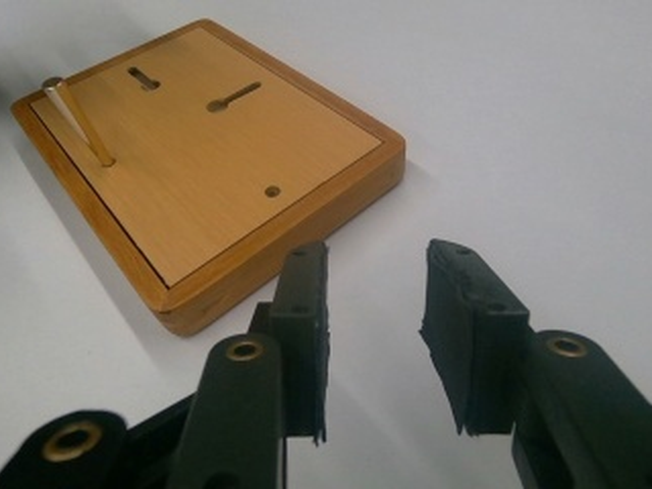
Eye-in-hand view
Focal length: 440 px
Report the depth value at pixel (x=487, y=439). 135 millimeters.
Find the distance between pixel (x=123, y=194) and the camera. 183 millimeters.
Compare the depth of pixel (x=518, y=159) and pixel (x=614, y=261); which is closer to the camera? Pixel (x=614, y=261).
Quick one: pixel (x=555, y=404) nearer the lens than pixel (x=628, y=161)? Reply YES or NO. YES.
